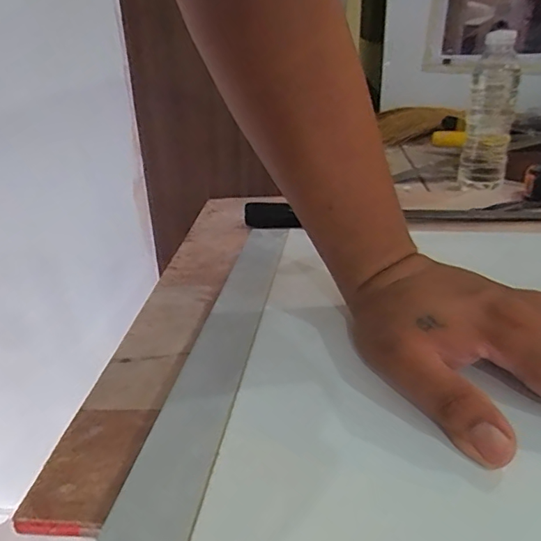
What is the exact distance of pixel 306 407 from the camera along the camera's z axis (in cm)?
24.2

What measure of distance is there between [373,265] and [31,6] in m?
0.65

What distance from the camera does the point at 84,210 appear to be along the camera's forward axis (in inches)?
30.57

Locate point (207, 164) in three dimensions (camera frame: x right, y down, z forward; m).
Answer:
(-0.089, -0.149, 0.678)

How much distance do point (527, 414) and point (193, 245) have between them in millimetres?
336

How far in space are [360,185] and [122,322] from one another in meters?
0.64

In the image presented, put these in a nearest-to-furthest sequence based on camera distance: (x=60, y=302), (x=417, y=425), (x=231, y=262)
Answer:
(x=417, y=425) → (x=231, y=262) → (x=60, y=302)

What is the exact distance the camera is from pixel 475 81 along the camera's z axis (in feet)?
1.87

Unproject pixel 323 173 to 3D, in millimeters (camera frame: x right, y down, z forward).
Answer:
(30, -55, 273)

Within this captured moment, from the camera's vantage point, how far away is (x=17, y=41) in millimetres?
689

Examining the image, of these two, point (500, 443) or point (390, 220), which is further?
point (390, 220)

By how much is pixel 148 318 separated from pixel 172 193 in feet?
1.25

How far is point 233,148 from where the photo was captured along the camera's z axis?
25.54 inches

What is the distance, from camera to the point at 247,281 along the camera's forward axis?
366mm

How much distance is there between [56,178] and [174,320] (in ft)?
1.71

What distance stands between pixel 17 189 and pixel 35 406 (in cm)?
40.7

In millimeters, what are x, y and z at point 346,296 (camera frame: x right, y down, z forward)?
(45, 16, 288)

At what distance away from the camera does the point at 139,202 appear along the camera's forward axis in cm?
73.4

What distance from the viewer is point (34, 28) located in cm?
67.3

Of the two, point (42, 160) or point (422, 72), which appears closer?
point (42, 160)

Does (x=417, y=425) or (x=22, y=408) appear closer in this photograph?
(x=417, y=425)

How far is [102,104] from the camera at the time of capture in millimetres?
691

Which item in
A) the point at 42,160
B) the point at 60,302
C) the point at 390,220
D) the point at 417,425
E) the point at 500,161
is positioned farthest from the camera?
the point at 60,302
